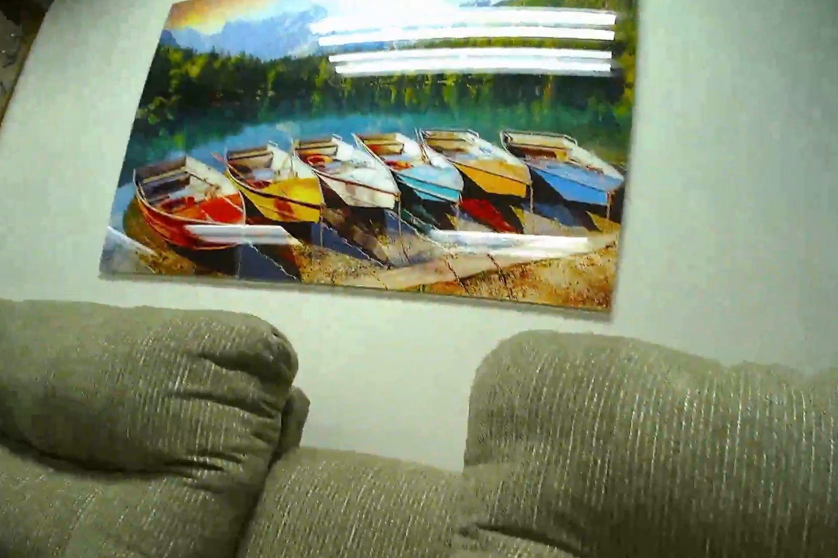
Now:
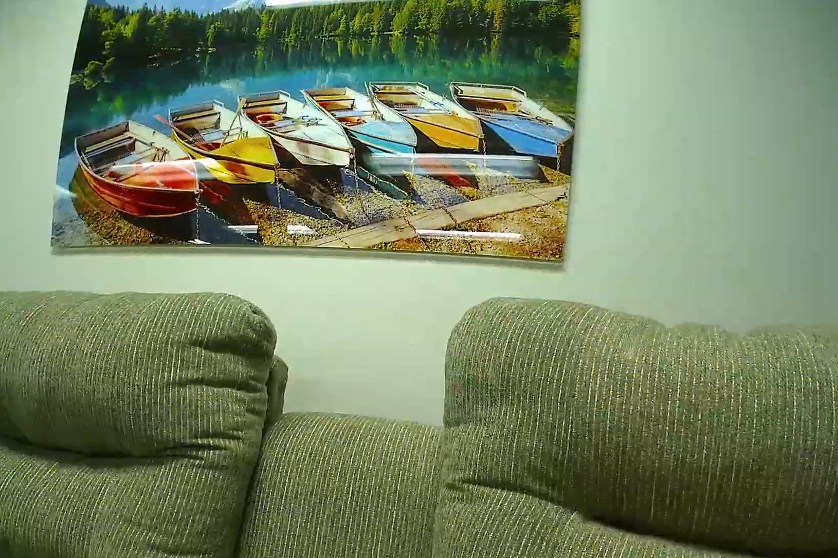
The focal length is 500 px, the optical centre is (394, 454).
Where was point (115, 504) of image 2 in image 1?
[97, 516]
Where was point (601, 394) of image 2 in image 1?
[645, 429]
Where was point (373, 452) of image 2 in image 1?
[384, 492]
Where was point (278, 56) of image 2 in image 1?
[333, 101]
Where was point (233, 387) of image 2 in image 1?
[241, 407]
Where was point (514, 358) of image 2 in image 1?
[546, 387]
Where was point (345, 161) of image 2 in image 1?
[390, 203]
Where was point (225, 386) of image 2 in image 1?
[232, 404]
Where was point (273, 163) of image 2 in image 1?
[319, 203]
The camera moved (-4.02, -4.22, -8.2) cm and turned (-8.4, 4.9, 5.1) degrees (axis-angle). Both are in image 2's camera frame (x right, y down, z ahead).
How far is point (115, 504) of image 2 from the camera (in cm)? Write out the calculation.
Match in image 1: (97, 516)
Lens distortion: too large to triangulate
Depth ≈ 67.3 cm
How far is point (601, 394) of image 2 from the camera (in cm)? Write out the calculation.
Match in image 1: (645, 429)
Lens distortion: small
Without the rotation = (645, 429) rotated by (8.4, -4.9, -5.1) degrees = (592, 337)
Parallax in y = 337 − 394 = -57 px
Pixels from centre = 337 − 454 = -117 px
Depth = (focal length × move down − pixels from centre × move ahead) ÷ parallax = (500 × (-4.22) − (-117) × (-8.2)) ÷ (-57) = (-2110 − 959.4) ÷ (-57) = -3069.4 ÷ (-57) = 53.8 cm
